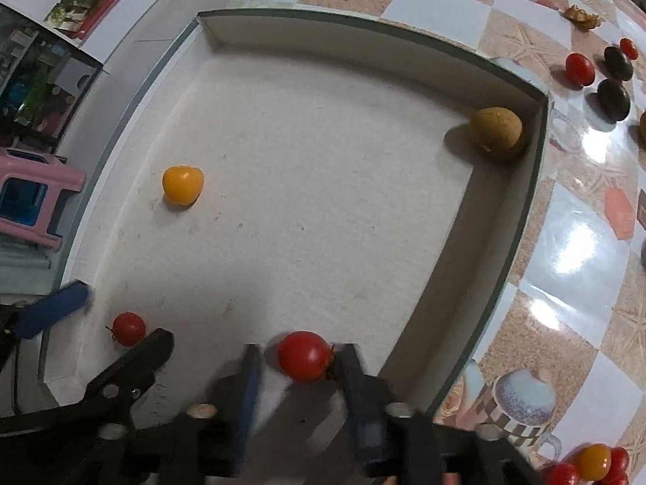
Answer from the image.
<question>With a barrier placed midway between the small tan oval fruit at pixel <496, 127> and the red tomato at pixel <305, 356>, which side of it in the image, left or right, would the arm reach to grab the red tomato at pixel <305, 356>? Return JSON.</question>
<answer>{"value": "left"}</answer>
<question>In the camera image, which one lacks the other on its right side: the red tomato at pixel <305, 356> or the small tan oval fruit at pixel <496, 127>? Return JSON.</question>
<answer>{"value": "the small tan oval fruit"}</answer>
